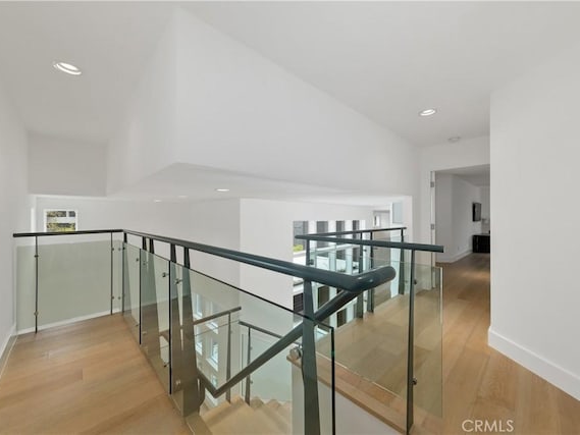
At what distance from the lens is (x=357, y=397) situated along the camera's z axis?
1.65m

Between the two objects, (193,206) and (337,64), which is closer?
(337,64)

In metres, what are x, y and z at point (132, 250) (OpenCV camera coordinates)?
(-1.68, 0.35, 2.54)

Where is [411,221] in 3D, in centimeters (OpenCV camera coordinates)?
(220, 8, 444)

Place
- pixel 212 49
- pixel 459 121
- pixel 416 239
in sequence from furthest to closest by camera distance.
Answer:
1. pixel 416 239
2. pixel 459 121
3. pixel 212 49

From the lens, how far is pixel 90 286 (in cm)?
306

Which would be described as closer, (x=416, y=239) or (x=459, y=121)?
(x=459, y=121)

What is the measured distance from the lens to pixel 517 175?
2191 millimetres

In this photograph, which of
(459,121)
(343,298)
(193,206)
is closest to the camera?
(343,298)

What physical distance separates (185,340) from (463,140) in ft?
15.6

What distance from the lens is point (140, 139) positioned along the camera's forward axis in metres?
2.13

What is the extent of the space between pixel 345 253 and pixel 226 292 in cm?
166

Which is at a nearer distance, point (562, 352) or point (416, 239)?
point (562, 352)

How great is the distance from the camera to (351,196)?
3.81m

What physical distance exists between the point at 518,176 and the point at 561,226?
1.74 feet

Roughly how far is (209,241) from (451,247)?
6363 millimetres

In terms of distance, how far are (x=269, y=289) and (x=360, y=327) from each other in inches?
111

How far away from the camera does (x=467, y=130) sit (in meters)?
3.57

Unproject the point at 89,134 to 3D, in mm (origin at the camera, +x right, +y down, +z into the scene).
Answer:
(-3022, -1238, 3592)

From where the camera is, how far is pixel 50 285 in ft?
9.06

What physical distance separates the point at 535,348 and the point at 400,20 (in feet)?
8.96

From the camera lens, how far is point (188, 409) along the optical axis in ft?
4.73

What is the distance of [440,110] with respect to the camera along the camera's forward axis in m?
2.92
